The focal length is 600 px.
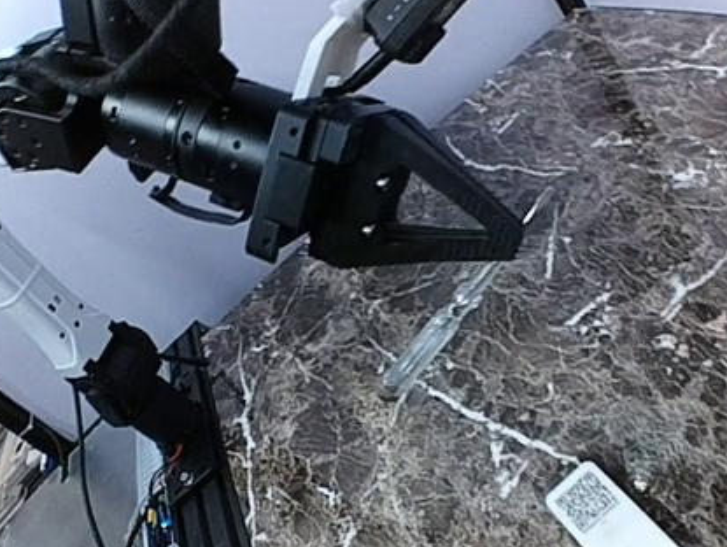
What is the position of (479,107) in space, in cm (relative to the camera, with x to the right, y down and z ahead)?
(14.5, -21.0, 73.3)

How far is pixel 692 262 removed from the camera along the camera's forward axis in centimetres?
37.2

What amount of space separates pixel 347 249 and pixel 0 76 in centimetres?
20.9

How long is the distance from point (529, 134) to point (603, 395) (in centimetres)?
35.1

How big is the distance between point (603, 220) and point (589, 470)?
22.9 centimetres

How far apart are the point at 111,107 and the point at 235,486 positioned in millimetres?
370

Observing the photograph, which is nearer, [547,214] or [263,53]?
[547,214]

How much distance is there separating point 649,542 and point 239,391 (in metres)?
0.461

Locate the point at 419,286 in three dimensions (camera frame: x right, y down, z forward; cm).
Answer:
(5.1, 1.2, 54.9)

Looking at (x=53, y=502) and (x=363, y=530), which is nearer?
(x=363, y=530)

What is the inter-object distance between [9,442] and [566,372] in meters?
1.077

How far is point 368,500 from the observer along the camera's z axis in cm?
41.1

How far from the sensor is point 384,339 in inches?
20.76

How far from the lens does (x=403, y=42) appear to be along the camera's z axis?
0.747 ft

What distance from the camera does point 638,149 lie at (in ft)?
1.594

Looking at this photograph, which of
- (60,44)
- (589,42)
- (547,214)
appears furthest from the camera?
(589,42)

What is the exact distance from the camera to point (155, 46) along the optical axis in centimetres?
21.8

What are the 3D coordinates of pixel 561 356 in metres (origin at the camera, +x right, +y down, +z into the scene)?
(0.135, 0.056, 0.392)

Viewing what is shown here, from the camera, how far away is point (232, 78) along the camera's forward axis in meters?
0.257

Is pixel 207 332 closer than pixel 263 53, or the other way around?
pixel 263 53

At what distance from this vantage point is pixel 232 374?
658 millimetres

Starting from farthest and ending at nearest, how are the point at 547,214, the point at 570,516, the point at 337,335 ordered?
the point at 337,335, the point at 547,214, the point at 570,516

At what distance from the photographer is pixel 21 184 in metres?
0.669
